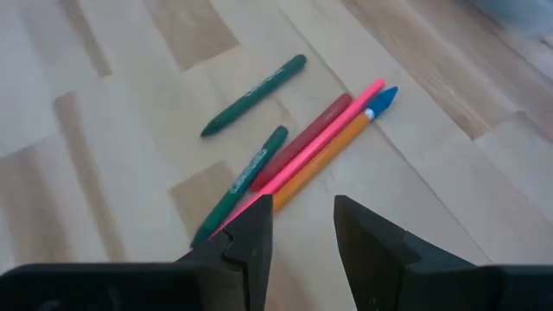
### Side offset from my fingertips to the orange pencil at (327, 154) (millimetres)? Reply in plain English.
19 mm right, roughly.

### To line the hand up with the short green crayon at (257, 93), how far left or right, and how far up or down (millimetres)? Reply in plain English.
24 mm left and 30 mm up should do it.

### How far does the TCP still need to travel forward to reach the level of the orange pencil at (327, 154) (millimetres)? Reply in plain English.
Roughly 62 mm ahead of the tips.

